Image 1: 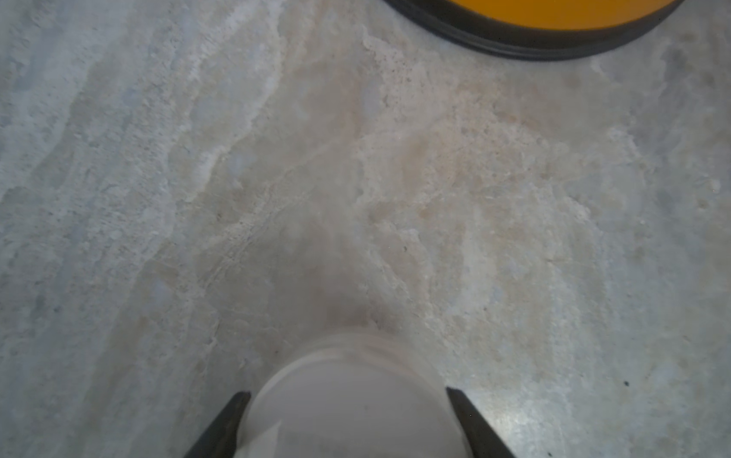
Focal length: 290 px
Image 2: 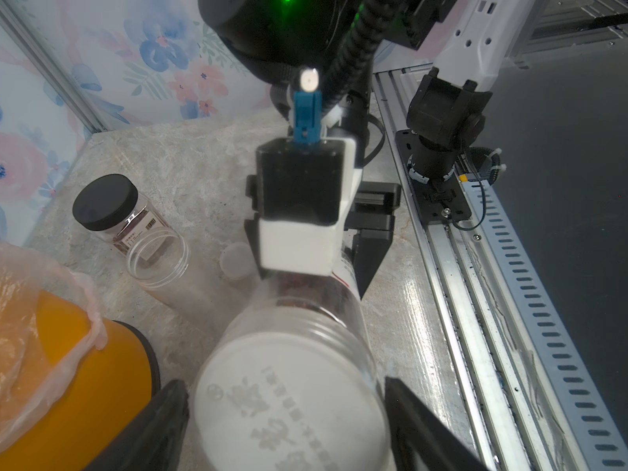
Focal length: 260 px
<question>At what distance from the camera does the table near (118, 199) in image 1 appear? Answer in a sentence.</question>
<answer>The scene depth at the table near (118, 199) in image 1 is 12 cm.</answer>
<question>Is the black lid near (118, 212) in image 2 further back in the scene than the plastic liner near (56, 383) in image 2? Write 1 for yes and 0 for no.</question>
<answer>1</answer>
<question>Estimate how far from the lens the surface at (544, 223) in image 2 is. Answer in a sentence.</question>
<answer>Relative to the camera, the surface at (544, 223) in image 2 sits at a depth of 41 cm.</answer>
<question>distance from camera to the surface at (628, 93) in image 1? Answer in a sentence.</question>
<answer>Measured from the camera, the surface at (628, 93) in image 1 is 15 cm away.</answer>
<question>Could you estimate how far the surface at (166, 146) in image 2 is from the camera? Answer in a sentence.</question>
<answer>From where the picture was taken, the surface at (166, 146) in image 2 is about 56 cm away.</answer>
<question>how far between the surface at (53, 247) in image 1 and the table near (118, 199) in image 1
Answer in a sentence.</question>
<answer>The real-world distance between the surface at (53, 247) in image 1 and the table near (118, 199) in image 1 is approximately 3 cm.</answer>
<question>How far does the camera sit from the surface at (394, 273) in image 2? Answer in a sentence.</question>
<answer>The estimated depth of the surface at (394, 273) in image 2 from the camera is 39 cm.</answer>
